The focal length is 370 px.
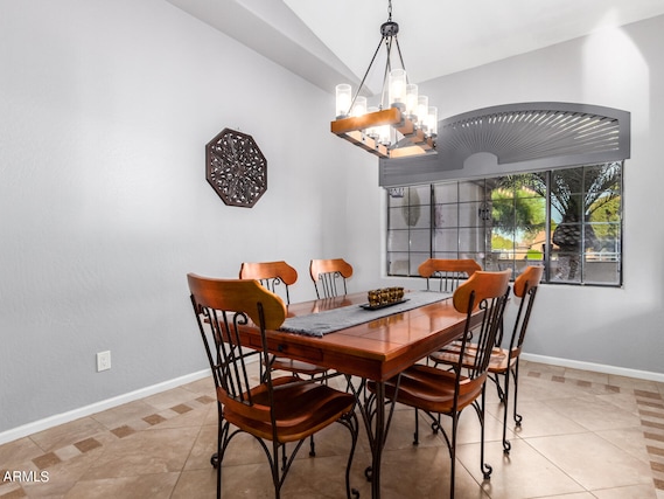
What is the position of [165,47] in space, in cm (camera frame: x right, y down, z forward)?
(-128, -155, 287)

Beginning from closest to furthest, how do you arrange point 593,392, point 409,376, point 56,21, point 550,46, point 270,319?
point 270,319
point 409,376
point 56,21
point 593,392
point 550,46

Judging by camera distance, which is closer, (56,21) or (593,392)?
(56,21)

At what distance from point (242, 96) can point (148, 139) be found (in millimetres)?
1053

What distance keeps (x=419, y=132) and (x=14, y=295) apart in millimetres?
2536

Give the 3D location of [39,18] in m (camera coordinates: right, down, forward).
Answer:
(-1.73, -1.36, 2.23)

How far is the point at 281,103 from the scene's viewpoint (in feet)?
12.6

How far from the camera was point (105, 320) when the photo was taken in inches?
100

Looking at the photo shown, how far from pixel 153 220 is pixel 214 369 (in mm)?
1718

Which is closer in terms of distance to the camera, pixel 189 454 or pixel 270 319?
pixel 270 319

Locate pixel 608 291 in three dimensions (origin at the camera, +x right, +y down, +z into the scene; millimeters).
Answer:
(2373, 360, 3115)

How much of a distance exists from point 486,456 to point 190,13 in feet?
12.2

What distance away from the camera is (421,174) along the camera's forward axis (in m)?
4.18

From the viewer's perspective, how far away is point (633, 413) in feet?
7.70

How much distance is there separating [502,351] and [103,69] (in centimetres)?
318

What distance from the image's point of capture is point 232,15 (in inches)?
118

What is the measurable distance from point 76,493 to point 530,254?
12.7 feet

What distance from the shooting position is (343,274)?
114 inches

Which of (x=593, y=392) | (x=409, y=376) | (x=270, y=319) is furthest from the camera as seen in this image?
(x=593, y=392)

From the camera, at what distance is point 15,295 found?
7.07 ft

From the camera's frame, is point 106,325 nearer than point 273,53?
Yes

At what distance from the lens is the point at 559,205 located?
3464 mm

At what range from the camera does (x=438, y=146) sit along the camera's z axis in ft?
13.4
